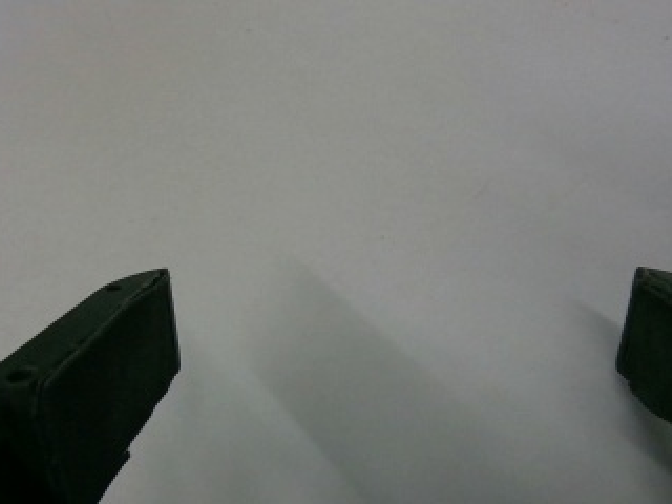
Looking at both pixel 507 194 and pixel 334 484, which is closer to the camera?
pixel 334 484

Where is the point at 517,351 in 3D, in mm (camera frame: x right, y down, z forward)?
(41, 23, 102)

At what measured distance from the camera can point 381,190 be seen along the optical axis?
5.36 inches

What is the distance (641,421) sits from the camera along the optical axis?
88 mm

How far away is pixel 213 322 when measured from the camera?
0.416 ft

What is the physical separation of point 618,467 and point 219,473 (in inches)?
3.31

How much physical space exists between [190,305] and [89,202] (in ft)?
0.22

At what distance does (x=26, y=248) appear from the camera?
0.16m

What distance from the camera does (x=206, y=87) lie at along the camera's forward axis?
187 millimetres

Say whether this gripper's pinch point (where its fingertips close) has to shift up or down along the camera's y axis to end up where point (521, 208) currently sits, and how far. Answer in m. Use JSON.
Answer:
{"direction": "up", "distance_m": 0.018}

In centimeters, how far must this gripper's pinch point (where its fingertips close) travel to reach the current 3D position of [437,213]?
2.7

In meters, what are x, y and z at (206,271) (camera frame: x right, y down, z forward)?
(-0.038, 0.006, 0.137)

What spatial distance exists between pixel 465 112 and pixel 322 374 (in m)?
0.09

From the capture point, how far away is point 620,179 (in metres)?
0.12

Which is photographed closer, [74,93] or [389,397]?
[389,397]

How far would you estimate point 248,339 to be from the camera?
121mm

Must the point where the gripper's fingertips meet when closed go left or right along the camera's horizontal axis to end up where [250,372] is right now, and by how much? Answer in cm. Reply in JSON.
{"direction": "left", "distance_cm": 3.5}

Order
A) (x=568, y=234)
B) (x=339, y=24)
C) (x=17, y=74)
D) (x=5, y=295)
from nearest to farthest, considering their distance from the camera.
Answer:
1. (x=568, y=234)
2. (x=5, y=295)
3. (x=339, y=24)
4. (x=17, y=74)

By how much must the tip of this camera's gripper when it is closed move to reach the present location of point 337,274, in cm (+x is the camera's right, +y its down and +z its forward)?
(-1.3, 0.0, 1.3)

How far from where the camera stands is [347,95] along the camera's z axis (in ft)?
0.53

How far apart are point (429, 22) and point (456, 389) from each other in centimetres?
14.0

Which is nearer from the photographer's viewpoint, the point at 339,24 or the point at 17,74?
the point at 339,24

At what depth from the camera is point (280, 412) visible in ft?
0.36

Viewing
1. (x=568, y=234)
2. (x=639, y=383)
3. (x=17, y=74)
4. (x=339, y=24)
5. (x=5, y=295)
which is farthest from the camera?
(x=17, y=74)

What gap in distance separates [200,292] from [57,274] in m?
0.06

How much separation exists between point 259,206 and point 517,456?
0.324 feet

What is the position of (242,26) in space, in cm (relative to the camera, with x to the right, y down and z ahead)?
(-4.2, -10.1, 20.5)
